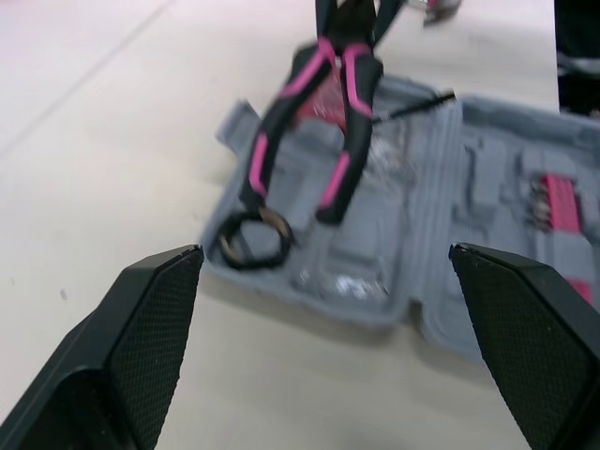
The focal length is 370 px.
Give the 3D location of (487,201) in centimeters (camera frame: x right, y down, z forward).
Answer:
(12.4, -1.7, 24.0)

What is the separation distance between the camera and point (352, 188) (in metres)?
0.177

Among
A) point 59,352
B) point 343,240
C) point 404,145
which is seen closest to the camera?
point 59,352

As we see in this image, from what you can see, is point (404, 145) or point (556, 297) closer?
point (556, 297)

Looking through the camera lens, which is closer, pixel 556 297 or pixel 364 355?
pixel 556 297

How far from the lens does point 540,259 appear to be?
22.2 cm

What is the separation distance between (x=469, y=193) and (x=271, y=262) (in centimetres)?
14.2

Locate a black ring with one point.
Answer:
(251, 240)

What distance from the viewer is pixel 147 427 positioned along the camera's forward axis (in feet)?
0.222

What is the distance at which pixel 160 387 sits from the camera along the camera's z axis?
0.073 m

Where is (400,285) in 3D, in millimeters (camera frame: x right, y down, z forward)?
(59, 35, 215)

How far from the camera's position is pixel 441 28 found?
0.393 metres

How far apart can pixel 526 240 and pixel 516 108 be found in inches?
4.25

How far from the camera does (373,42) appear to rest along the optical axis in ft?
0.728

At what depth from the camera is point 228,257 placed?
219 millimetres

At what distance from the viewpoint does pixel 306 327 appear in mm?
211

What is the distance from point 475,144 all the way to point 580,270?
112mm

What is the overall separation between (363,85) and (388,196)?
0.271ft
